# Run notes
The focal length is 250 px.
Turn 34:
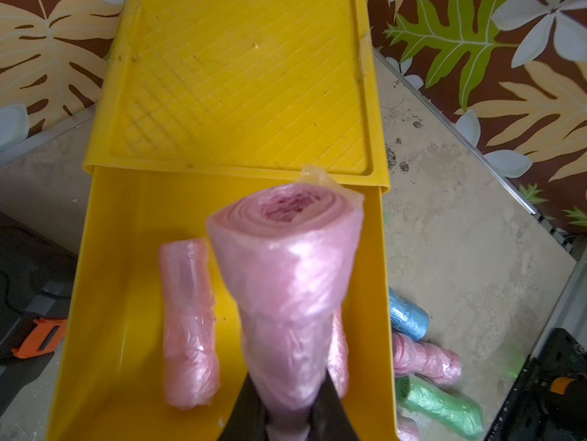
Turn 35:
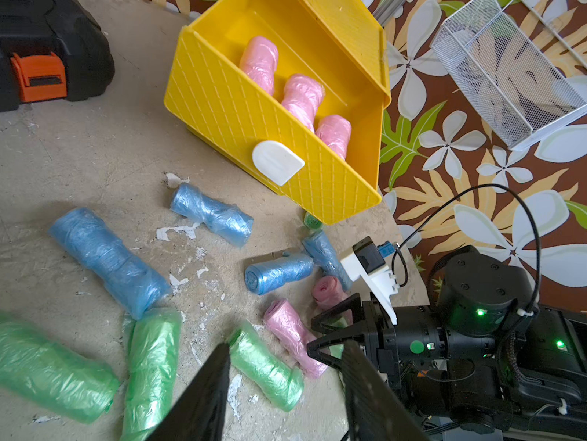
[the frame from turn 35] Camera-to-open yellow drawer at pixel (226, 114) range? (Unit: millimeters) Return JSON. {"value_mm": 182}
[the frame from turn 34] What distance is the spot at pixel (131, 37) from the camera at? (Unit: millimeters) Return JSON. {"value_mm": 157}
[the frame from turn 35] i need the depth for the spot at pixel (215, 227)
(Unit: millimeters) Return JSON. {"value_mm": 311}
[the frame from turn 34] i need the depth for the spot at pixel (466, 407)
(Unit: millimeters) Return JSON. {"value_mm": 327}
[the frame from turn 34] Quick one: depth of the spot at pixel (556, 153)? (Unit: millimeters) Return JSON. {"value_mm": 450}
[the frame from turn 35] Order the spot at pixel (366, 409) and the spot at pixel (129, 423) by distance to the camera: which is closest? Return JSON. {"value": "spot at pixel (366, 409)"}
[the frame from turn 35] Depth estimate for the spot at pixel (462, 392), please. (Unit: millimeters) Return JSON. {"value_mm": 364}
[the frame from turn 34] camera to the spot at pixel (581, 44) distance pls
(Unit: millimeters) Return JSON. {"value_mm": 355}
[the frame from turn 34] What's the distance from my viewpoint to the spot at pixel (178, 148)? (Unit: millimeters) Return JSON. {"value_mm": 148}
